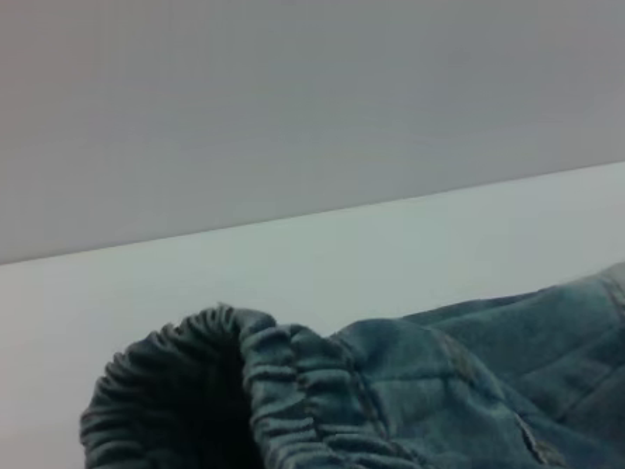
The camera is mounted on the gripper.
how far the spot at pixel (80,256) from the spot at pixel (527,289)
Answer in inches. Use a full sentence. The real-world distance between the spot at pixel (80,256) and the spot at pixel (527,289) is approximately 8.6 inches.
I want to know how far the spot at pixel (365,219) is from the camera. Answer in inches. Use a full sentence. Measured from the camera, the spot at pixel (365,219) is 18.7 inches away.
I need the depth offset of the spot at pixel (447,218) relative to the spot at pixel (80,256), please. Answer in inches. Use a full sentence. From the viewpoint, the spot at pixel (447,218) is farther than the spot at pixel (80,256) by approximately 3.8 inches.
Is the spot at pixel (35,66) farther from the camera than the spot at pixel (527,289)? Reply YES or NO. NO
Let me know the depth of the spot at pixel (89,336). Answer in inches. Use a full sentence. The image puts the spot at pixel (89,336) at a depth of 13.4 inches.
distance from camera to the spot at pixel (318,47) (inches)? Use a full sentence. The z-distance from the camera to the spot at pixel (318,47) is 16.3 inches.
